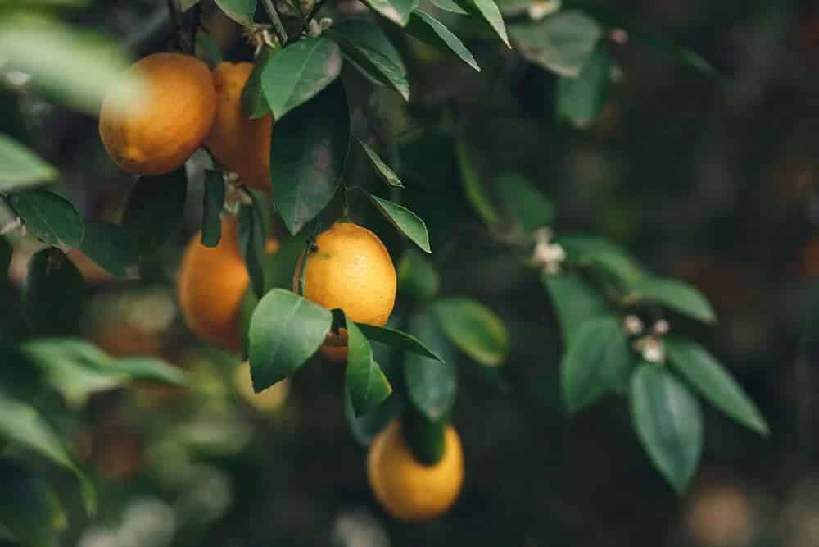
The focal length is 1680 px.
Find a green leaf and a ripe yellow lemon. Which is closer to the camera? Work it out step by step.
Green leaf: pixel (309, 156), depth ≈ 76.0 cm
Ripe yellow lemon: pixel (214, 287), depth ≈ 95.1 cm
Depths: 76.0 < 95.1
Closer: green leaf
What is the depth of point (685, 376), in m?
1.058
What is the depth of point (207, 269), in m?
0.954
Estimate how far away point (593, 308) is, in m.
1.068
